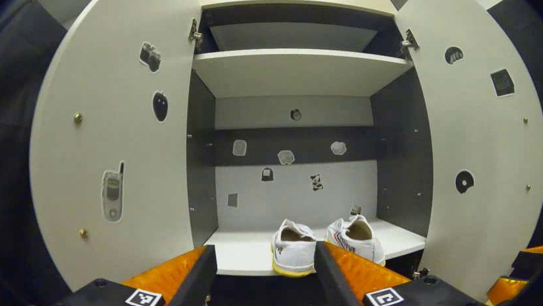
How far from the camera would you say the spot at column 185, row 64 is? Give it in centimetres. 32.4 centimetres
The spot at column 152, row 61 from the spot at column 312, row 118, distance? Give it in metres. 0.474 metres
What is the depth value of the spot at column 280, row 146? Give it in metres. 0.597 metres
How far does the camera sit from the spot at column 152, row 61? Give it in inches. 8.4 inches
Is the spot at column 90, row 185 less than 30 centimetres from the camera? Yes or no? yes
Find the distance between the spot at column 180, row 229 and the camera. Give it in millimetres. 297 millimetres
